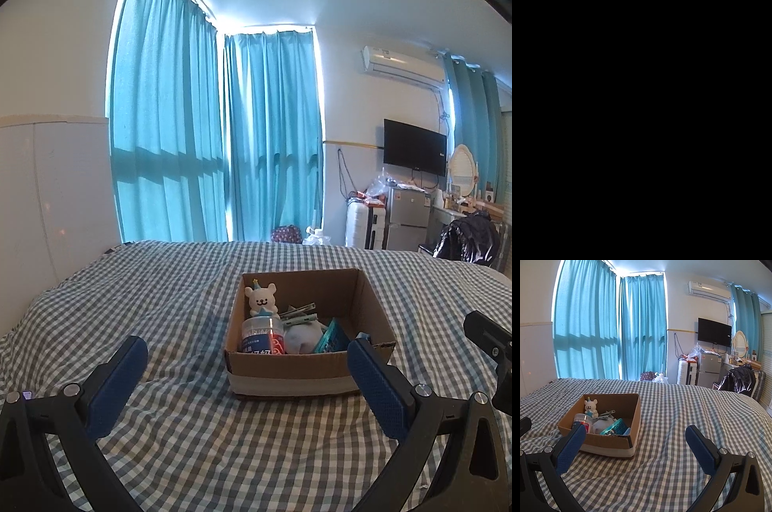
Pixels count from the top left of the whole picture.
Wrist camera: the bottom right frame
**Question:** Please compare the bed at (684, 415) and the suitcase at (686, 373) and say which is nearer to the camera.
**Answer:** the bed

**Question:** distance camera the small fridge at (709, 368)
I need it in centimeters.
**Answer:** 176 cm

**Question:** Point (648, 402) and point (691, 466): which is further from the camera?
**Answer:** point (648, 402)

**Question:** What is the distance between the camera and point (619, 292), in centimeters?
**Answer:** 183 cm

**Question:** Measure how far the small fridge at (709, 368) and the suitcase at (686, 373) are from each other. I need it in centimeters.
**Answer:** 40 cm

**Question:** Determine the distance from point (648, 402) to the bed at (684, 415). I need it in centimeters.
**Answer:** 18 cm

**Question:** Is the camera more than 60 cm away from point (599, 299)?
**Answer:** yep

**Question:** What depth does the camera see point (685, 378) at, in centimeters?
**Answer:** 185 cm

